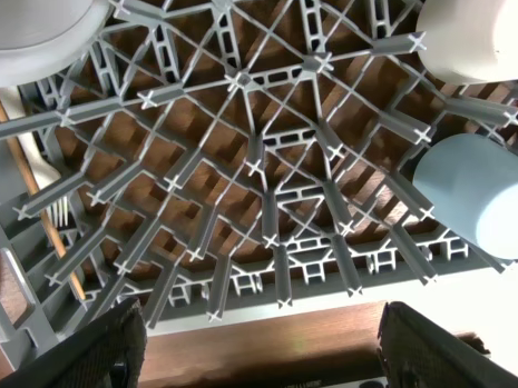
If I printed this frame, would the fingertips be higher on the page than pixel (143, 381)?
Yes.

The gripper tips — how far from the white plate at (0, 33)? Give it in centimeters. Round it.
20 centimeters.

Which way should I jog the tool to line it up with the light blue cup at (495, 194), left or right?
Right.

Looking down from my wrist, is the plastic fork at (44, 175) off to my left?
Yes.

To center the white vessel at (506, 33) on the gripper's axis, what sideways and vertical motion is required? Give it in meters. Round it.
0.13 meters to the right, then 0.07 meters up.

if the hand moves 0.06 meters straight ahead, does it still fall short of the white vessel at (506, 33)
Yes.

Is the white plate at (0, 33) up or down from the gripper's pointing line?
Up.

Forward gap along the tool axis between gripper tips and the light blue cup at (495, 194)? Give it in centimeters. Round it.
13 centimeters.

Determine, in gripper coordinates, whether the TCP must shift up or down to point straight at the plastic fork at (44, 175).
Down.

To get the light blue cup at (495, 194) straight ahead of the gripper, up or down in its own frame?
Down.

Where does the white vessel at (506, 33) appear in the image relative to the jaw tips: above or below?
Above.

